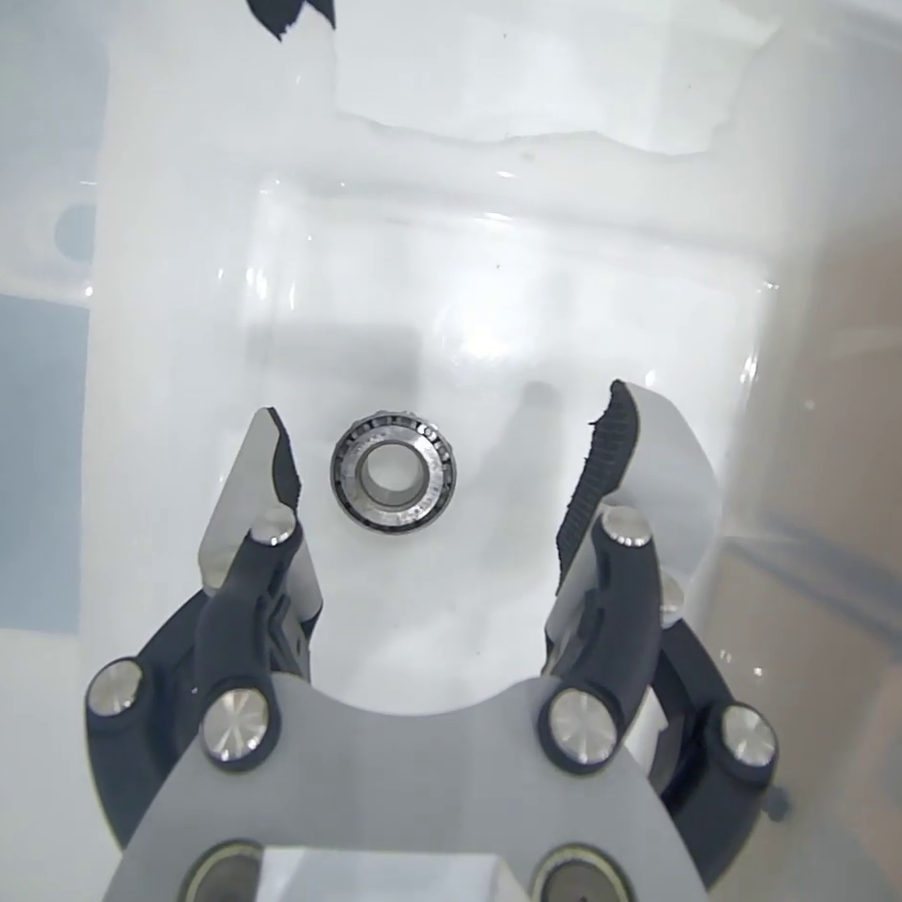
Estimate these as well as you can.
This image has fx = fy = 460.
Check whether the small metal bearing at pixel (391, 468) measures more than 8 centimetres from side to side.
No
Estimate the distance between the camera and the small metal bearing at pixel (391, 468). No need to be exact. Write numbers in words.
Fourteen centimetres
